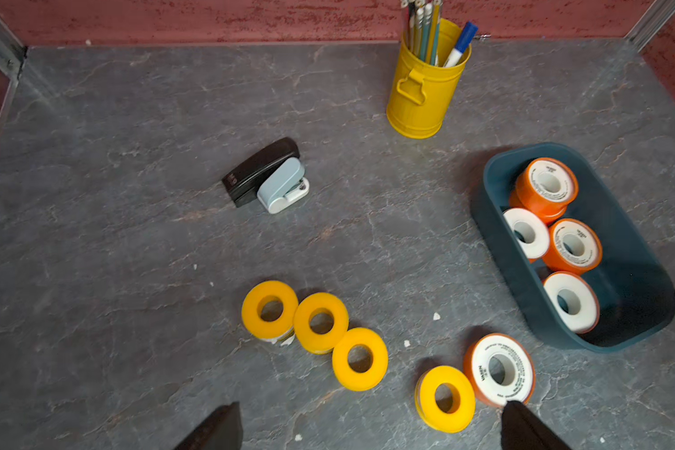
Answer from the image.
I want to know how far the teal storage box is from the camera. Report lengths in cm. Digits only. 38.0
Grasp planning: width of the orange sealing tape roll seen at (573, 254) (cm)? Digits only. 7.1
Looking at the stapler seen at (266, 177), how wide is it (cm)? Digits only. 9.6
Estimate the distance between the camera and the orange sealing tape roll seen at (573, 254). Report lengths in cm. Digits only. 41.6
